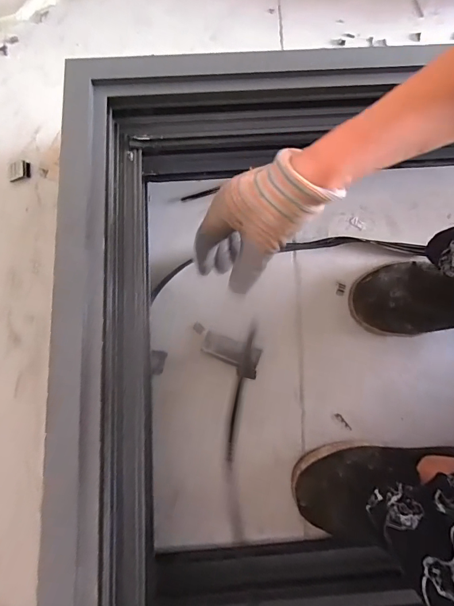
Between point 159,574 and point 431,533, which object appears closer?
point 431,533

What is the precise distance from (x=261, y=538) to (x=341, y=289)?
0.317 meters

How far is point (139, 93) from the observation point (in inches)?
13.50

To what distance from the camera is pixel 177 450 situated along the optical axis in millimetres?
539

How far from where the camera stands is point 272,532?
523mm

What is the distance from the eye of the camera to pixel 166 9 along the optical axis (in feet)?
1.970

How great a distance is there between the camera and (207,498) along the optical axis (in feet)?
1.746

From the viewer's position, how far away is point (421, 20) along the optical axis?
61.0 centimetres

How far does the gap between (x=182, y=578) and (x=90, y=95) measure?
20.17 inches

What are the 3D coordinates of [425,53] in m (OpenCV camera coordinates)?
(0.196, -0.245, 0.342)

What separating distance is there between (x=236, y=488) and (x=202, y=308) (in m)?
0.226

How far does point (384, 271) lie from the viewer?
0.526m

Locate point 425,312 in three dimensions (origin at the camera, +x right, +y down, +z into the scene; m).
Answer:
(0.248, 0.006, 0.493)

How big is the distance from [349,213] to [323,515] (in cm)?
38.6

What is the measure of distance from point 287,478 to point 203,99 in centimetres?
46.4

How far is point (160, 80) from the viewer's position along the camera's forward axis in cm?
33.7

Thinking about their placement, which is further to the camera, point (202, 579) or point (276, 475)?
point (276, 475)

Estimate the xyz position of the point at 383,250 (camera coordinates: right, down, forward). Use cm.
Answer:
(22.4, -8.0, 54.9)

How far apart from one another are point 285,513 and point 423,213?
451 millimetres

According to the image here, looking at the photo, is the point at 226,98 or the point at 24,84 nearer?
the point at 226,98

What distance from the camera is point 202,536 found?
519 mm

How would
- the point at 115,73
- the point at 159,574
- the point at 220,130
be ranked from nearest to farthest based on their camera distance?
the point at 115,73 < the point at 220,130 < the point at 159,574

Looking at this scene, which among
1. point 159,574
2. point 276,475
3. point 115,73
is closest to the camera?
point 115,73
